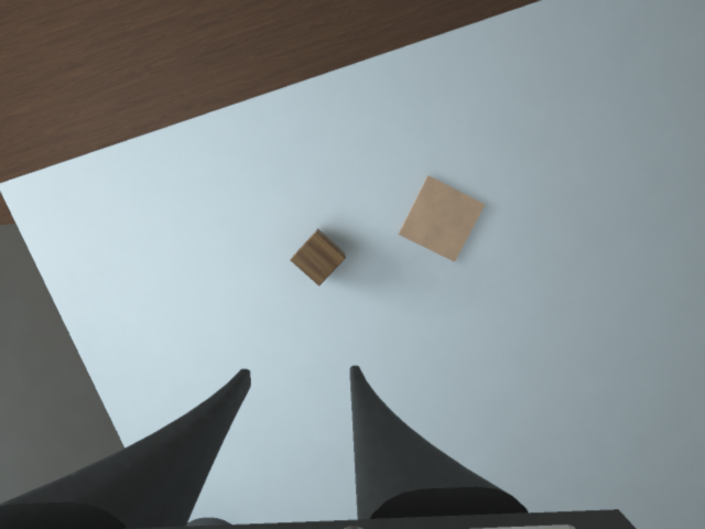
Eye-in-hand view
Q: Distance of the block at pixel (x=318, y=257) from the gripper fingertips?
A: 25.5cm
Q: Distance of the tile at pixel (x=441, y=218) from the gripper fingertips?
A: 32.1cm
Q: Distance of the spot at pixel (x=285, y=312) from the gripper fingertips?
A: 30.5cm
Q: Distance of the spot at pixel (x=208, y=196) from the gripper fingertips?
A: 32.5cm
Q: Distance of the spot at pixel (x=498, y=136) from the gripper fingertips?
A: 37.5cm
